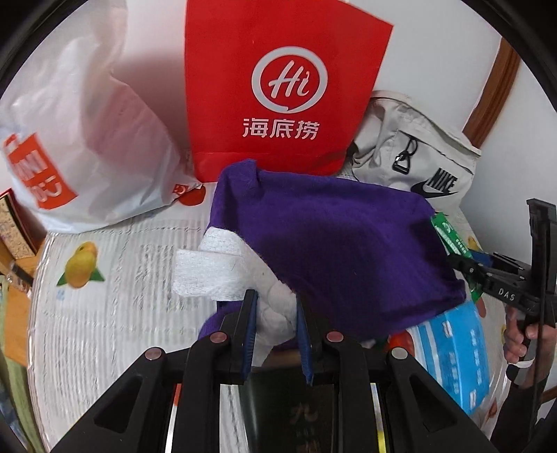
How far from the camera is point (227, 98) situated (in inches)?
7.63

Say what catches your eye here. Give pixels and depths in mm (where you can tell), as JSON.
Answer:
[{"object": "red bag", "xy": [278, 87], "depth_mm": 191}, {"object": "blue box", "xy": [453, 355]}, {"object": "white bag", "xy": [79, 139]}]

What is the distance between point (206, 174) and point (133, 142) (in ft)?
0.419

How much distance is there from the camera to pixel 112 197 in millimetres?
180

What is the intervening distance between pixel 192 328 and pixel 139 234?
0.136 m

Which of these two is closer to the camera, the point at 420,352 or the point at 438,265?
the point at 420,352

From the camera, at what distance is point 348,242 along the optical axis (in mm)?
273

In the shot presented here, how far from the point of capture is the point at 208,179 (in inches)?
11.52

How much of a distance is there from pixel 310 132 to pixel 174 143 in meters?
0.180

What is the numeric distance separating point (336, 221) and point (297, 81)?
7.47 inches

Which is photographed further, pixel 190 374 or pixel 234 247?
pixel 234 247

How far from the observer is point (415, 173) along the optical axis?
0.288 meters

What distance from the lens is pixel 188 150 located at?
0.268m

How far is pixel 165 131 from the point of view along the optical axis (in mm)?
211

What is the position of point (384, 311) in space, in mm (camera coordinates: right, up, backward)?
(134, -85, -227)

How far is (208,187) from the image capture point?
289 mm

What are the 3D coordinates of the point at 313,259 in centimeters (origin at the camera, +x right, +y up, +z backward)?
(4.6, -2.0, -24.9)

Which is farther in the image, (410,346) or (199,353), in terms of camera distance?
(410,346)
